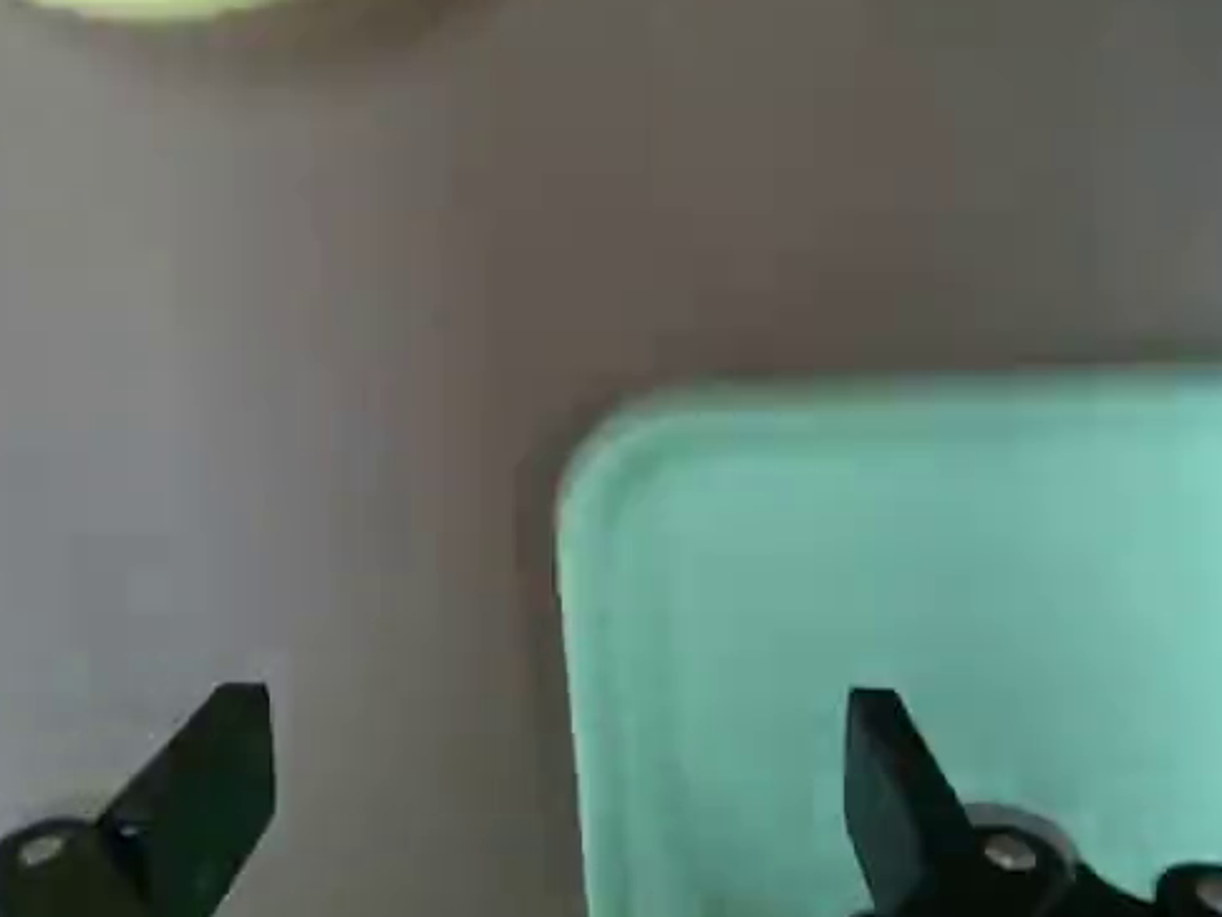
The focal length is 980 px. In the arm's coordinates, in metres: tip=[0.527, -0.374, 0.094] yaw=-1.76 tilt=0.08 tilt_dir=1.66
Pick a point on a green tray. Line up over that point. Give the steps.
Green tray: at (1130, 585)
Spot straight below the gripper: (617, 530)
Gap right in the picture ~ 0.125 m
Gap up in the picture ~ -0.012 m
Picture right, in the arm's axes = (cos(yaw), sin(yaw)) = (cos(-1.76), sin(-1.76)) = (-0.188, -0.982)
Picture up, in the arm's axes = (-sin(yaw), cos(yaw)) = (0.982, -0.188)
Move = gap right * picture right + gap up * picture up = 0.125 * (-0.188, -0.982) + (-0.012) * (0.982, -0.188) = (-0.035, -0.120) m
Target = tip + move = (0.527, -0.374) + (-0.035, -0.120) = (0.492, -0.494) m
Length of the move = sqrt((-0.035)**2 + (-0.120)**2) = 0.125 m
Lined up before the move (within 0.02 m)? 0.125 >= 0.02, so no
